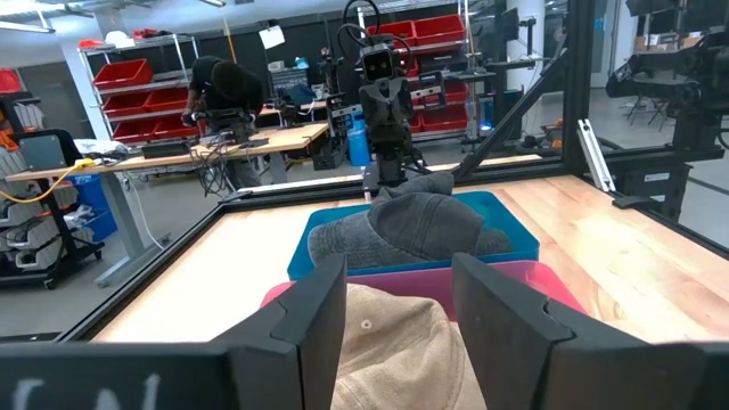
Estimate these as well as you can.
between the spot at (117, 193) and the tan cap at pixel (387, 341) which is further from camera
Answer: The spot at (117, 193)
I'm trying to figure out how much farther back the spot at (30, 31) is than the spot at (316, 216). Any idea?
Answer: Roughly 3.66 metres
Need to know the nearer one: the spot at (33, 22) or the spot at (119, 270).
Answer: The spot at (119, 270)
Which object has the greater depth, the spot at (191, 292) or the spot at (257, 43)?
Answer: The spot at (257, 43)
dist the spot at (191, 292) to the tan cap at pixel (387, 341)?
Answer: Roughly 0.35 metres
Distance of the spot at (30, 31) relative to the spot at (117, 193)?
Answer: Roughly 3.13 metres
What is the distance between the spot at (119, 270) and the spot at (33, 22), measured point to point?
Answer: Roughly 3.72 metres
